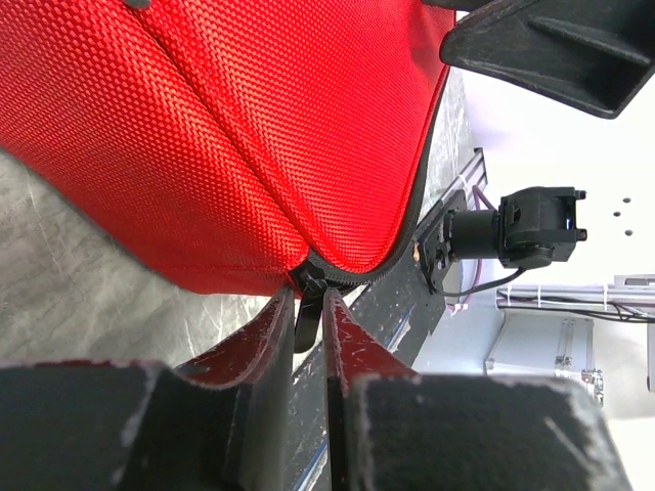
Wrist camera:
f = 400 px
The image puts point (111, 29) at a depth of 0.084 meters.
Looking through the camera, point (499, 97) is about 0.672 meters away.
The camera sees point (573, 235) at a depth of 0.413 meters.
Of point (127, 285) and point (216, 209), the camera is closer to point (216, 209).
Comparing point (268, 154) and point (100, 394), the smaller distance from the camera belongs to point (100, 394).
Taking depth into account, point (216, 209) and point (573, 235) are 0.415 meters apart.
